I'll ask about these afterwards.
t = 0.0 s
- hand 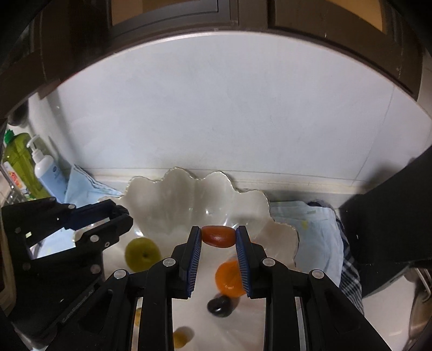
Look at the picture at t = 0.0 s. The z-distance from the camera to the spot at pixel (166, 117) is 187 mm.
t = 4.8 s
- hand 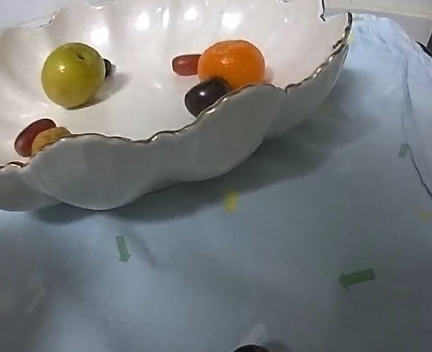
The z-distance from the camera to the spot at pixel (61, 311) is 148 mm.
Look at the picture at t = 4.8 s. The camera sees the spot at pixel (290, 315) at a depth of 135 mm.
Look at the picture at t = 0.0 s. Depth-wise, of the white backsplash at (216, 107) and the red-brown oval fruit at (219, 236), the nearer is the red-brown oval fruit.
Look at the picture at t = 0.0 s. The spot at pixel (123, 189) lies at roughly 276 mm from the camera.
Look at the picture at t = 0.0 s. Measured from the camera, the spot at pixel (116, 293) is 51 mm away.
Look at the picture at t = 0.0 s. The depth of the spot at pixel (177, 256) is 87 mm.
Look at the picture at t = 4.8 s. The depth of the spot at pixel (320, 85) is 167 mm.
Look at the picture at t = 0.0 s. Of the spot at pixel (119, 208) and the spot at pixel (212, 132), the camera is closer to the spot at pixel (119, 208).
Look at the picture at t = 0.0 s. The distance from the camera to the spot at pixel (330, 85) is 129 mm.
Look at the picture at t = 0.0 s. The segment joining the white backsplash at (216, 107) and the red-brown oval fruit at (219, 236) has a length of 137 mm.
